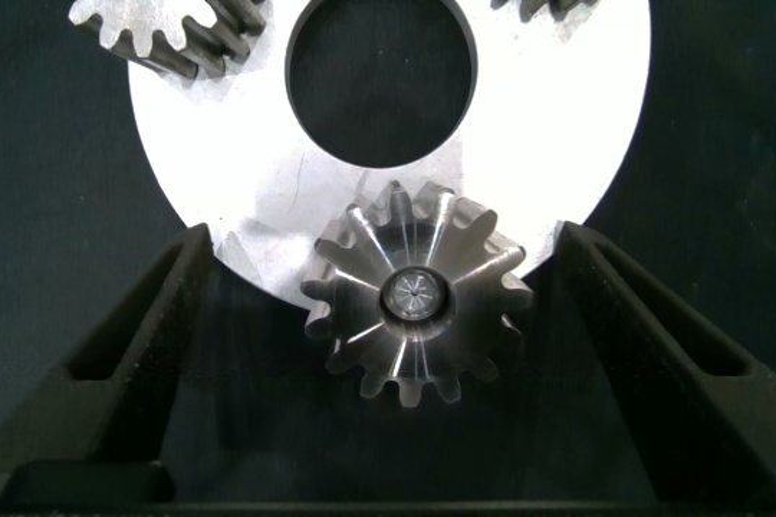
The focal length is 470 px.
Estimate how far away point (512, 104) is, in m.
0.120
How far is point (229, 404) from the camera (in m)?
0.148
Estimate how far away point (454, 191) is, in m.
0.122
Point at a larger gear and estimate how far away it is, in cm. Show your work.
Location: (414, 308)
Edges: (325, 232), (493, 348)
Size in the image = sqrt((493 - 325)^2 + (348 - 232)^2) = 204 px
Real size: about 4.6 cm
Distance from the camera = focal length * real size / size in the image = 470 * 4.6 / 204 = 10.6 cm
